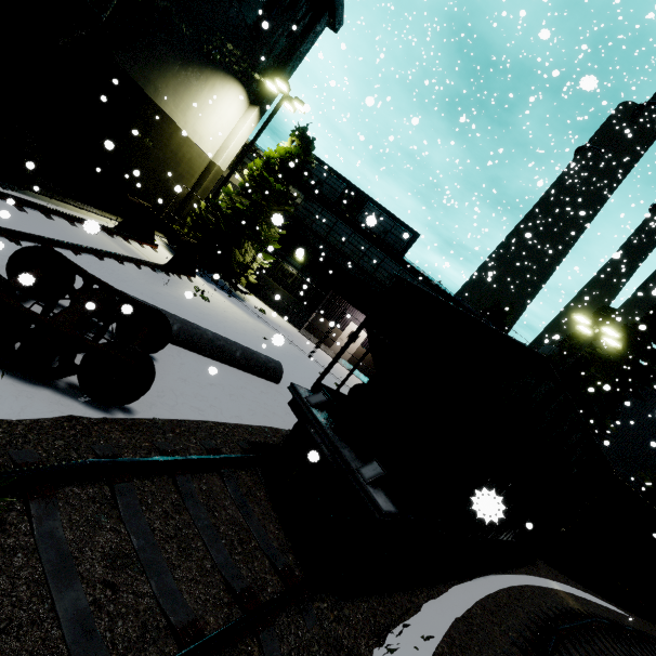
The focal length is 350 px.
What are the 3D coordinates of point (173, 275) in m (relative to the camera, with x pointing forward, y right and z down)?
(12.63, -5.71, -1.94)

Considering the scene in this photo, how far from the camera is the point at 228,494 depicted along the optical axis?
5.24 meters

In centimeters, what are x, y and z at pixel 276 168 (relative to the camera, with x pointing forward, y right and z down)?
(1784, -271, -833)

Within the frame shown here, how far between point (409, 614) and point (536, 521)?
19.0 ft

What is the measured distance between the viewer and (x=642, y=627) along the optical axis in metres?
15.8

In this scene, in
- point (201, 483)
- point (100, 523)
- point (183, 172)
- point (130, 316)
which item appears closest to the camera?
point (100, 523)

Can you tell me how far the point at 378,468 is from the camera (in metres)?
5.15

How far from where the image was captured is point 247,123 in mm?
18696

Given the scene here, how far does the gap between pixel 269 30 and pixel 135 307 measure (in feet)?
54.6

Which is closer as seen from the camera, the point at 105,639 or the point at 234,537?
the point at 105,639

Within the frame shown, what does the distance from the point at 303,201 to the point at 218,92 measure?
309 inches

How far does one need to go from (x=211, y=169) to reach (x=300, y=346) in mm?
11031

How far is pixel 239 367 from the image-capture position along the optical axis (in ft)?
32.9

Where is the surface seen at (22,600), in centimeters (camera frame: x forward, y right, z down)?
(270, -238, 212)

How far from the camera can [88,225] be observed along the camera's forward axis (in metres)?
4.09

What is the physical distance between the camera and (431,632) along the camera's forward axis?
588cm

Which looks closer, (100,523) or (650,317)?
(100,523)

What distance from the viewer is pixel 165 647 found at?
10.1 ft

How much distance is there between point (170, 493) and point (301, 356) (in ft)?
40.7

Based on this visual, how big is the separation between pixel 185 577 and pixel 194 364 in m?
5.31

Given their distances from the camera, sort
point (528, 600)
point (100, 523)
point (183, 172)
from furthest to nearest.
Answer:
point (183, 172)
point (528, 600)
point (100, 523)

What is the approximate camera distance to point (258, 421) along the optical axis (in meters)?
8.11

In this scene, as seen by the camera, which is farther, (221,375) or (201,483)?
(221,375)
